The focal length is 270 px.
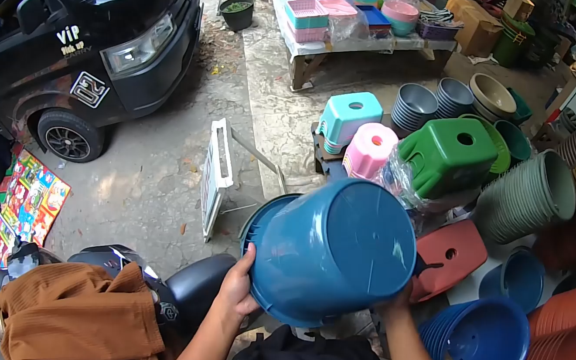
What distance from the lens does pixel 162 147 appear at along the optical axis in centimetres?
183.1

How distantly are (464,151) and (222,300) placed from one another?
64.9cm

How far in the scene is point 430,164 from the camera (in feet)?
2.019

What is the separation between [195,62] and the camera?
2.238 m

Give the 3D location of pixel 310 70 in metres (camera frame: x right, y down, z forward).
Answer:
(0.152, -0.790, 1.823)

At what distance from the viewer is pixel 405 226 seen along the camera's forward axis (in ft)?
1.295

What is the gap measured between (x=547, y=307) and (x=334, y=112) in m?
1.267

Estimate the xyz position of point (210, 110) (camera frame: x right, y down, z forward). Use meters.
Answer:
(-0.608, -0.527, 1.981)

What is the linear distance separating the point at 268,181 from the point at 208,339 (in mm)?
1294

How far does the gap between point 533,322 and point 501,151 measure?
31.24 inches

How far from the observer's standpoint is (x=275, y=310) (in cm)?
44.8

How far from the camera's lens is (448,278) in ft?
2.086

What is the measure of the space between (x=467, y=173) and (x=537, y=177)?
0.945 feet

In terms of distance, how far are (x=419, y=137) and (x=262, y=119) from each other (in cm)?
140.9

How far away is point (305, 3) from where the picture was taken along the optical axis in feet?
5.304

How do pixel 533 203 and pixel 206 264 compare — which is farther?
pixel 206 264

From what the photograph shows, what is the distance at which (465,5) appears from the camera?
2128 millimetres

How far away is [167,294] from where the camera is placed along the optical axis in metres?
0.729

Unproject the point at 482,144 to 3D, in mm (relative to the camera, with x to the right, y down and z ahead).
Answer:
(530, -85, 594)

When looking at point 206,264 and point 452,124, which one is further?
point 206,264
